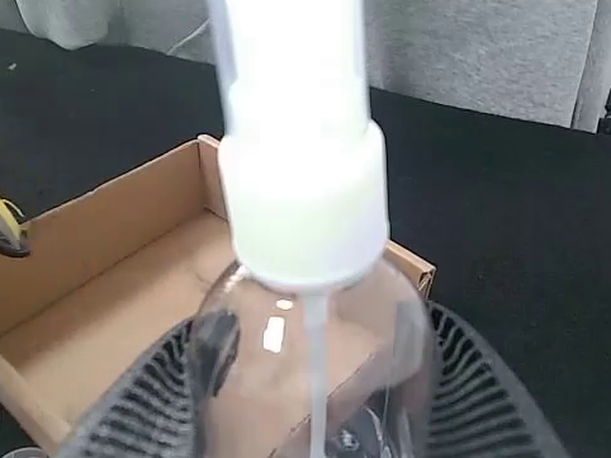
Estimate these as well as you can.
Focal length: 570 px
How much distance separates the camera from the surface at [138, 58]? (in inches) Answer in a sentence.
The surface at [138, 58] lies at roughly 18.1 inches from the camera.
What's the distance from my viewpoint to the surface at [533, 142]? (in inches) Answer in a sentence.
The scene depth at the surface at [533, 142] is 14.6 inches.
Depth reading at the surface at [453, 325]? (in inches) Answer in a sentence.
The distance from the camera to the surface at [453, 325] comes out to 4.3 inches.
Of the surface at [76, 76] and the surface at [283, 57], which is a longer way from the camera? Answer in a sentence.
Measured from the camera, the farther of the surface at [76, 76] and the surface at [283, 57] is the surface at [76, 76].
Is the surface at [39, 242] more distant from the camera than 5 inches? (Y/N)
Y
